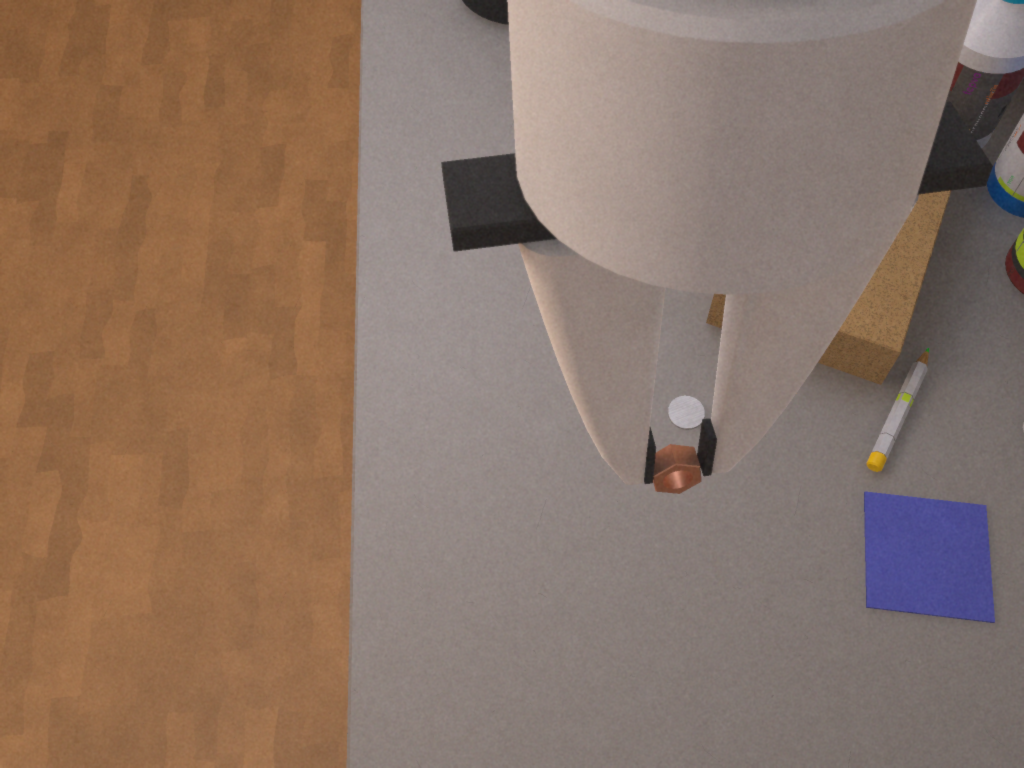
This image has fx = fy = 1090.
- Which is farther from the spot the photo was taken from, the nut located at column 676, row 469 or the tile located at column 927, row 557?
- the tile
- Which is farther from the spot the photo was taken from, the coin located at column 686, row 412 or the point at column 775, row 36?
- the coin located at column 686, row 412
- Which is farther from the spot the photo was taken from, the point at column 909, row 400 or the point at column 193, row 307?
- the point at column 193, row 307
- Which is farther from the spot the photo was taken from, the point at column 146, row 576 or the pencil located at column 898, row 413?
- the point at column 146, row 576
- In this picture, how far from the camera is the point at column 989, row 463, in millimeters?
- 648 mm
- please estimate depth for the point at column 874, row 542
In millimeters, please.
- 624 mm
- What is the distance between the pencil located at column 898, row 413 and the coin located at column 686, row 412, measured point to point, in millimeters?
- 126 mm
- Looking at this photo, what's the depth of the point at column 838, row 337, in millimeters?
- 649 mm
